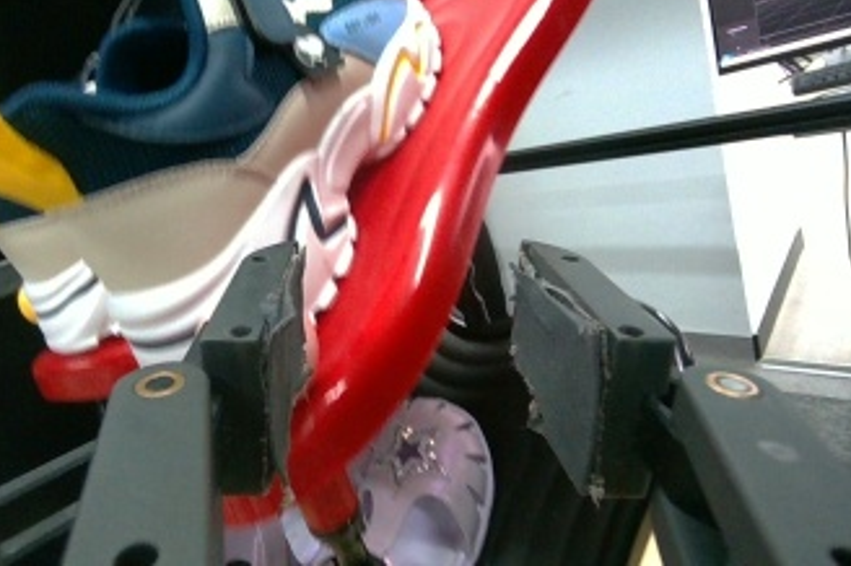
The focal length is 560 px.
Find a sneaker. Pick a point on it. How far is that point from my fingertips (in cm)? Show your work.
Where the fingertips would meet: at (406, 296), depth ≈ 11.2 cm
Sneaker: at (260, 86), depth ≈ 17.8 cm
Forward = object depth − fingertip depth = 17.8 − 11.2 = 6.6 cm
Right of the fingertips ≈ -4.1 cm
Down from the fingertips ≈ -6.1 cm
Distance = √(forward² + right² + down²) = √(6.6² + (-4.1)² + (-6.1)²) = 9.9 cm
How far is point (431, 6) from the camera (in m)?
0.307
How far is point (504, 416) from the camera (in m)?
0.345
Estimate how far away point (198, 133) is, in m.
0.162
